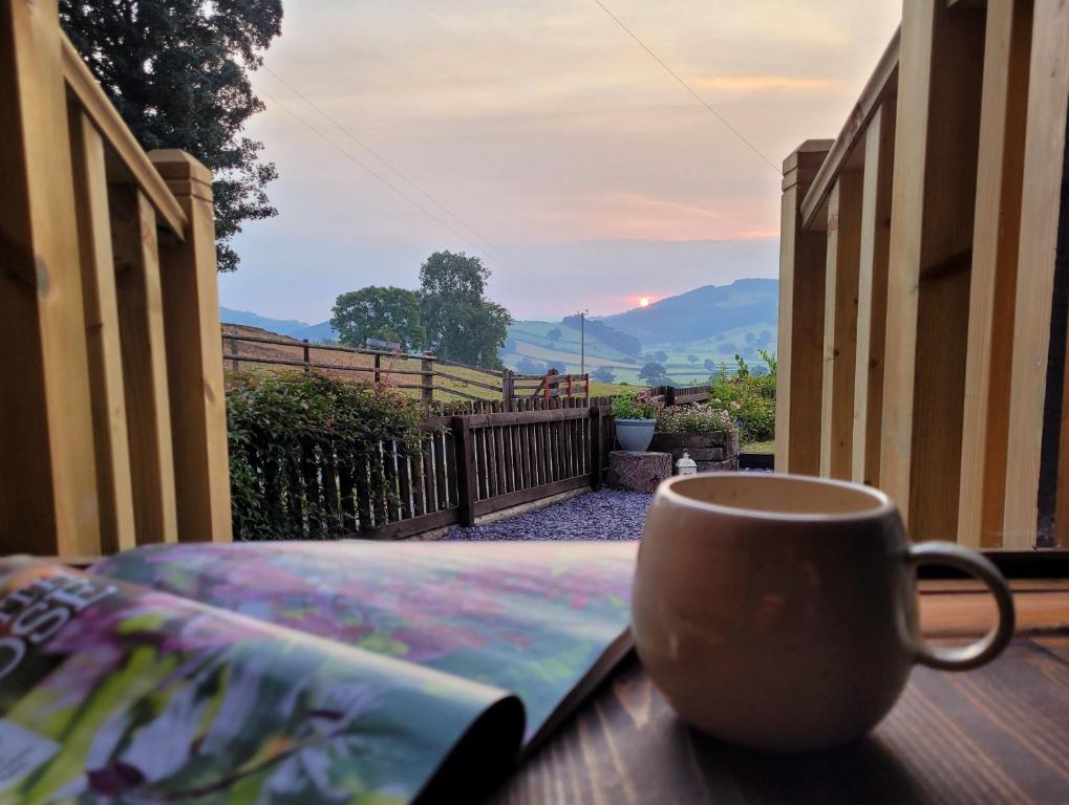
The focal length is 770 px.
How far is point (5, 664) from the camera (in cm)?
26.2
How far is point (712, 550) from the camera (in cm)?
25.5
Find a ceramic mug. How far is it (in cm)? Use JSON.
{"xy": [789, 608], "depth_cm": 25.2}
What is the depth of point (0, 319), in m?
0.431
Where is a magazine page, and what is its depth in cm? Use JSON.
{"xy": [428, 605], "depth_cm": 29.9}
